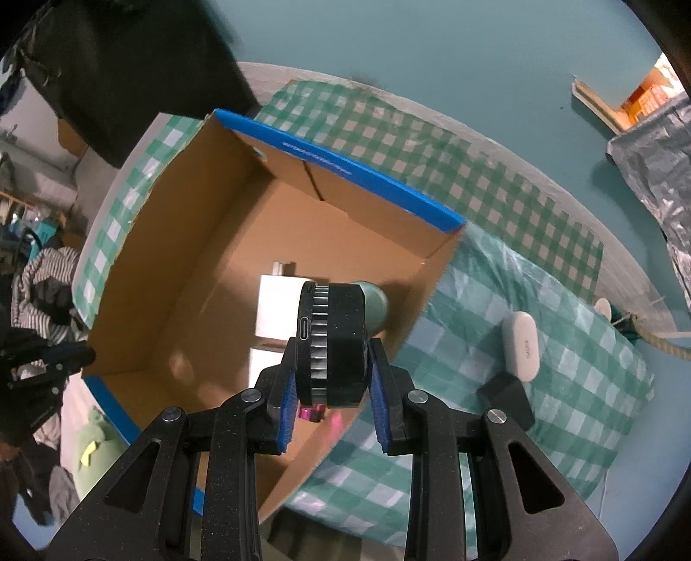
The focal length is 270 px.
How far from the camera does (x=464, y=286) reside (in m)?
0.249

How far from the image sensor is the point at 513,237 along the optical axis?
0.573m

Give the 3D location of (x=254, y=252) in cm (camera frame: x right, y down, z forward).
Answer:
(-8.7, -2.9, 28.0)

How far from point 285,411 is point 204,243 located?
0.261 meters

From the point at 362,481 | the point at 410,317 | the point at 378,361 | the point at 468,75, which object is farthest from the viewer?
the point at 468,75

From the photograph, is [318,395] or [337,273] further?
[337,273]

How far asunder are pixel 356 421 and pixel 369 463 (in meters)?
0.055

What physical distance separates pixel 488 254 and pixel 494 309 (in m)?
0.058

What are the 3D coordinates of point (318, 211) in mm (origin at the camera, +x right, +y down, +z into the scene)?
(-17, -72, 277)

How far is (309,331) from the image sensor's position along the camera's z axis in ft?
0.342

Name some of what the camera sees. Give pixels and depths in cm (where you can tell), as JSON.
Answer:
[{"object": "silver bag", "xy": [648, 151]}, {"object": "green plush", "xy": [93, 449]}, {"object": "black block", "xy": [505, 397], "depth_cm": 19.1}, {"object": "white oval case", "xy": [523, 345], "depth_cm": 20.7}, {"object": "box", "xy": [354, 173], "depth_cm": 16.9}]

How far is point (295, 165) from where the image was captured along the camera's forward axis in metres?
0.217

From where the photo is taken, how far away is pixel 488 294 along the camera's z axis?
0.244 meters

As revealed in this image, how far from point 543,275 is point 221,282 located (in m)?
0.367

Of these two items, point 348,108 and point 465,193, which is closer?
point 465,193

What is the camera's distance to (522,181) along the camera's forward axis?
56.2 centimetres

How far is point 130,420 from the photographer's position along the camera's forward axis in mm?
179

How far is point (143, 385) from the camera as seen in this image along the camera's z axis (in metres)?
0.243
